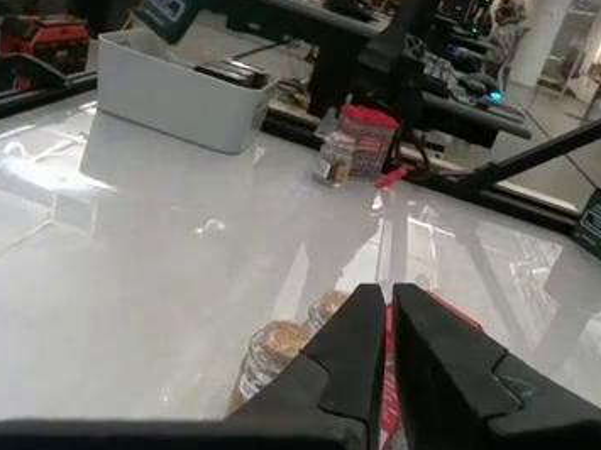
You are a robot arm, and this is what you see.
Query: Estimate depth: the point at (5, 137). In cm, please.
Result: 49.6cm
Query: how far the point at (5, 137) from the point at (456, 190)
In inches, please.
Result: 20.9in
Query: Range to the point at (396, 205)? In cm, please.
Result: 63.9cm
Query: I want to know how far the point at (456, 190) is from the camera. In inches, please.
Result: 29.0in
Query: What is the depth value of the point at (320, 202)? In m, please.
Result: 0.583m
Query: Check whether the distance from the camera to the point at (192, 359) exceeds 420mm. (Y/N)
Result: N
